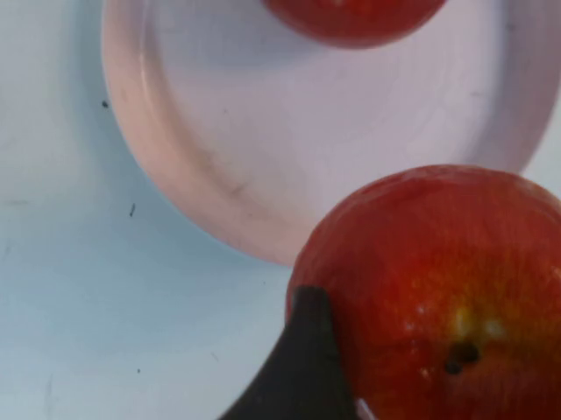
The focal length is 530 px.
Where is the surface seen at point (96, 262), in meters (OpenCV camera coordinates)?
(-0.089, 0.020, 0.263)

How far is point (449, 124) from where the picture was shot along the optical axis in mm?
233

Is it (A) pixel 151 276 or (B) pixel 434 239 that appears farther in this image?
(A) pixel 151 276

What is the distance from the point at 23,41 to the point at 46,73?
18 mm

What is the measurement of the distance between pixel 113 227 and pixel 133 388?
0.085 meters

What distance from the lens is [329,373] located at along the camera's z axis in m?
0.076

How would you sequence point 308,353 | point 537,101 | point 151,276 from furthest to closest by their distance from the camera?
point 151,276 > point 537,101 > point 308,353

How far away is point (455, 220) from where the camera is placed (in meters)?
0.103

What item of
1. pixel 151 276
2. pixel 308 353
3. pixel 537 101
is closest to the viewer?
pixel 308 353

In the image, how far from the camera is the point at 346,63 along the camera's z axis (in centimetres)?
23.3

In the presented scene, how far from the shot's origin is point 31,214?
0.262m

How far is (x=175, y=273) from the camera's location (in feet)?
0.853

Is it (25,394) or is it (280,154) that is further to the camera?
(25,394)

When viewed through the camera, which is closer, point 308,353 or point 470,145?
point 308,353

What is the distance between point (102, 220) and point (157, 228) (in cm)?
2.7

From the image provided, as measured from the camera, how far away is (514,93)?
0.226 meters

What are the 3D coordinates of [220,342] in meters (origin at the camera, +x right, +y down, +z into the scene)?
(-0.028, 0.060, 0.265)

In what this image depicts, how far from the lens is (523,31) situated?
223mm

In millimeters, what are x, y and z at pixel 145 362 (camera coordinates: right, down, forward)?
(-67, 72, 271)

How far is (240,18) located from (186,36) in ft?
0.083

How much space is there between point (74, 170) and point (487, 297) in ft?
0.693

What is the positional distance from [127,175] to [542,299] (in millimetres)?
201

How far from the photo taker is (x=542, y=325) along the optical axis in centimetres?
9.6
